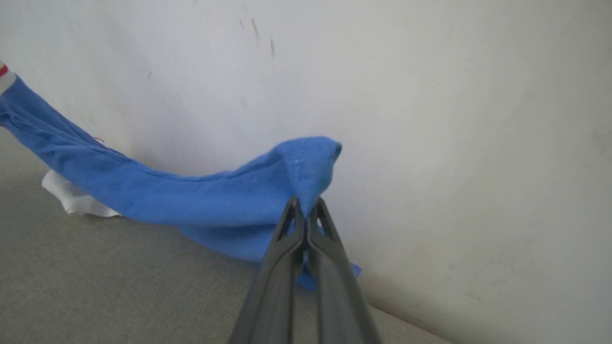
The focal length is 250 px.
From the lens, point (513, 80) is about 16.9 centimeters away.
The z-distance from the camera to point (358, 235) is 29.8 centimeters.
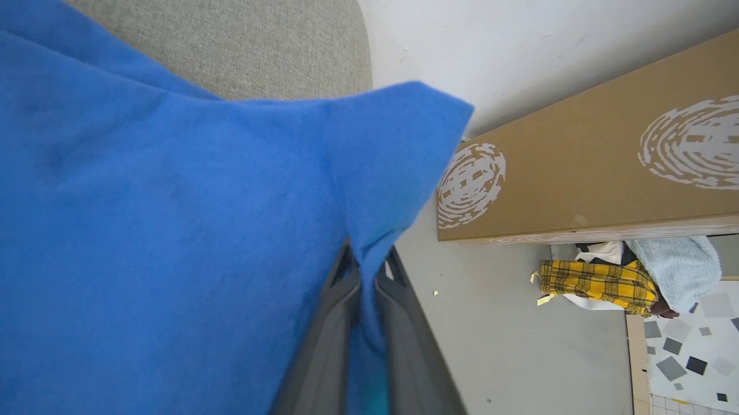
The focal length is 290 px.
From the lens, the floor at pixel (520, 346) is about 89.1 centimeters away.
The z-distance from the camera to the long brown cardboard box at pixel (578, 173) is 47.7 centimeters.
